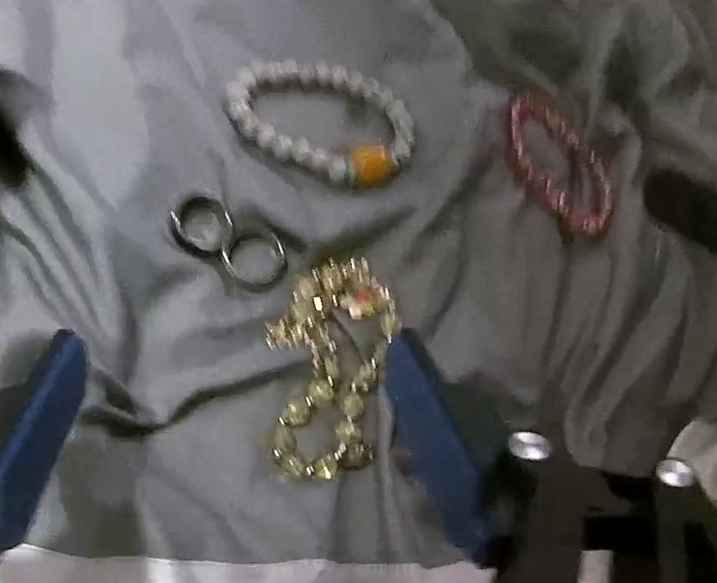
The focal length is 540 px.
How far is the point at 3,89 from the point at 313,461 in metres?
0.160

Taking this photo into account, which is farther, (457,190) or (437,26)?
(437,26)

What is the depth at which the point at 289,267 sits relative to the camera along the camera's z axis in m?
0.176

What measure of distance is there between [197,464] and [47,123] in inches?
4.67

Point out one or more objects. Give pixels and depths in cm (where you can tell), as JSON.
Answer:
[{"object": "pink bead bracelet", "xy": [558, 164]}, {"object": "yellow bead bracelet", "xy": [332, 381]}, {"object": "orange bead", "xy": [372, 165], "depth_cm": 19.8}]

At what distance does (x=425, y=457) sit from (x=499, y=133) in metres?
0.180

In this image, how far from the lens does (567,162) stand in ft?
0.828

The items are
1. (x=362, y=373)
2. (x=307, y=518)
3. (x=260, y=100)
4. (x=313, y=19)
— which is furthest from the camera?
(x=313, y=19)

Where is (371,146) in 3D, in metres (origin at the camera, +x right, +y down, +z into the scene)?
(0.006, -0.057, 0.208)

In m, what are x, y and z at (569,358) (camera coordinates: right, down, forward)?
(0.085, 0.029, 0.204)

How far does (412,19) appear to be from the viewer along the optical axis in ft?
0.800

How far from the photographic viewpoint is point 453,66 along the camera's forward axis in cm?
24.0

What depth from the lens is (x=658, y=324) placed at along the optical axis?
21.3cm

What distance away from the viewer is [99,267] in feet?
0.452

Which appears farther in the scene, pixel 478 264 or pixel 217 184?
pixel 478 264

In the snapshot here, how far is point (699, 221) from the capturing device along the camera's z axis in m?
0.145

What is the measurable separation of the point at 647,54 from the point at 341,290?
0.272m

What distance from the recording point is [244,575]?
0.414 ft
